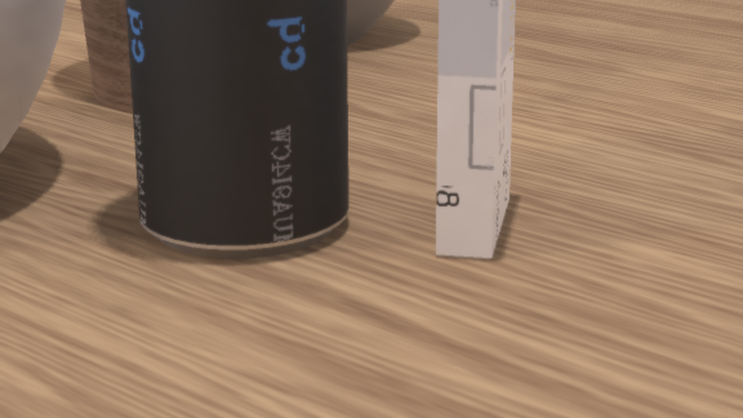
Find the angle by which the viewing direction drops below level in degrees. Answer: 20
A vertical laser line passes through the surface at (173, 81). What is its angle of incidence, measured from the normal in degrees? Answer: 90
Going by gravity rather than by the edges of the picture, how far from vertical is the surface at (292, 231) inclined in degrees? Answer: 0
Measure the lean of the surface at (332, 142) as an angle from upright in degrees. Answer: 0
